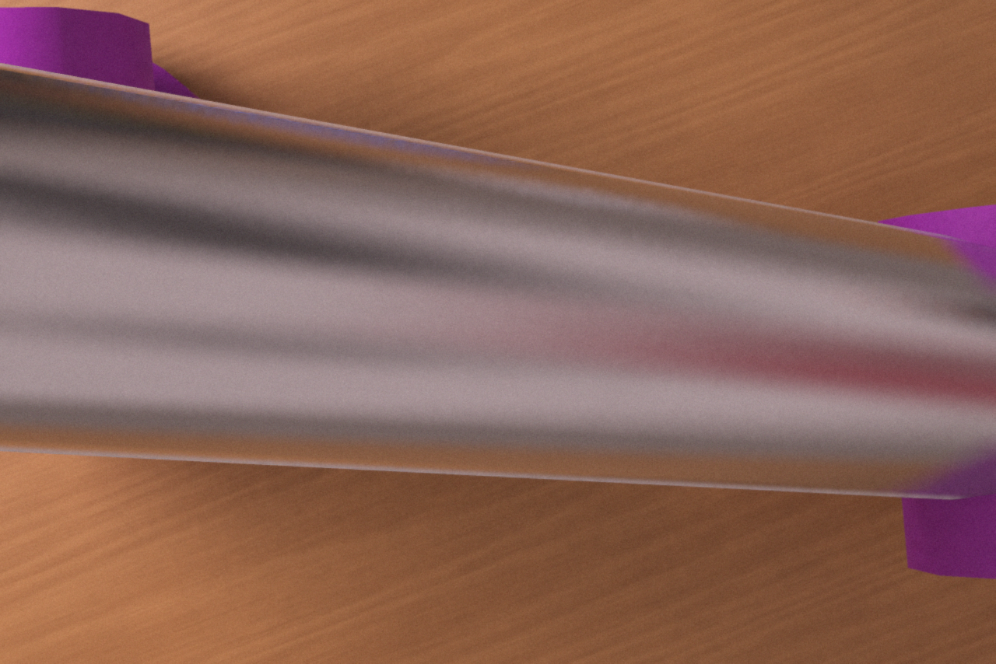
camera distance: the spot at (x=314, y=106) less than the spot at (x=117, y=41)? True or false?
false
Which of these two is further from the camera: the spot at (x=909, y=491), the spot at (x=11, y=65)?
The spot at (x=909, y=491) is the farther one.
camera to the spot at (x=151, y=566) longer than camera to the spot at (x=20, y=39)? True or false?
true
Could you work out the distance between the spot at (x=909, y=491) and the spot at (x=20, y=39) (centimetres)?
About 25.6 centimeters.
Tell me how far into the scene the spot at (x=144, y=36) sits, measured from the camera. (Unit: centimetres)
52.1 centimeters.
